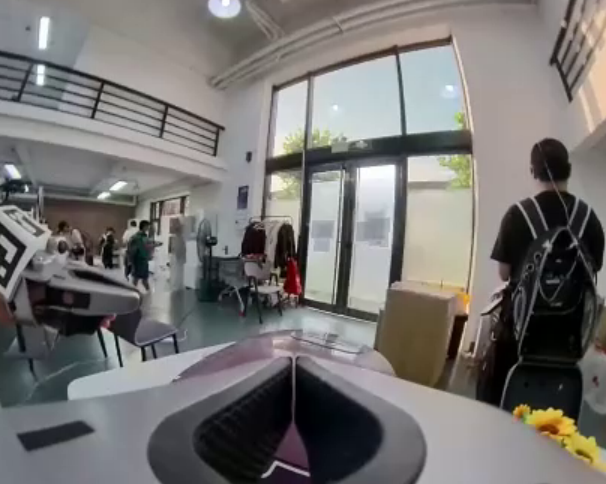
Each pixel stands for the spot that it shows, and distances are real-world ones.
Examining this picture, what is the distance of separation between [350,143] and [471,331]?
3.19 metres

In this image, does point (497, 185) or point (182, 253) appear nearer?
point (497, 185)

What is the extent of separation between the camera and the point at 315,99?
395.3 cm

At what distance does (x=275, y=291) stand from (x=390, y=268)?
1.71 meters

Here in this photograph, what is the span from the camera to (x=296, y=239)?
3980mm

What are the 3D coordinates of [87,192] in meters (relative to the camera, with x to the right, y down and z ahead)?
(-5.841, -1.388, 4.699)

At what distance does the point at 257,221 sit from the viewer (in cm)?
431.1

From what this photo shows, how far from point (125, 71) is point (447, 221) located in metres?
5.93

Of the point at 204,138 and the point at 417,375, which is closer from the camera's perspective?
the point at 417,375

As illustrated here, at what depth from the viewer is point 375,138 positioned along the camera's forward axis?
3.25 metres

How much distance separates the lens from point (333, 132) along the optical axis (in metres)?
3.73

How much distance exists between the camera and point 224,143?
4.83 metres

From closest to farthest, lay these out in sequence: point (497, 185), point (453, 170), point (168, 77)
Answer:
1. point (497, 185)
2. point (453, 170)
3. point (168, 77)

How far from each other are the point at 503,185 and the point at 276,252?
126.75 inches

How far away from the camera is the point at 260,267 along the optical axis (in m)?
3.50

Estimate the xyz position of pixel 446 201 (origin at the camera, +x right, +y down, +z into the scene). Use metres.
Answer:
(1.920, -0.548, 2.753)

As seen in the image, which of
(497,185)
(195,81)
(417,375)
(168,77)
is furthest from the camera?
(195,81)

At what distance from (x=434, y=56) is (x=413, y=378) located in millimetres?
4444

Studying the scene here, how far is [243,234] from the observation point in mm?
4380

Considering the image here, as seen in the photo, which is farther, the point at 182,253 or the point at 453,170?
the point at 182,253

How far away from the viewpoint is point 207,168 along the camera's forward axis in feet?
14.77

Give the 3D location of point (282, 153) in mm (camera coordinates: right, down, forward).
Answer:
(-395, -1759, 4336)

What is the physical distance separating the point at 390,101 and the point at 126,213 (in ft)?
23.51
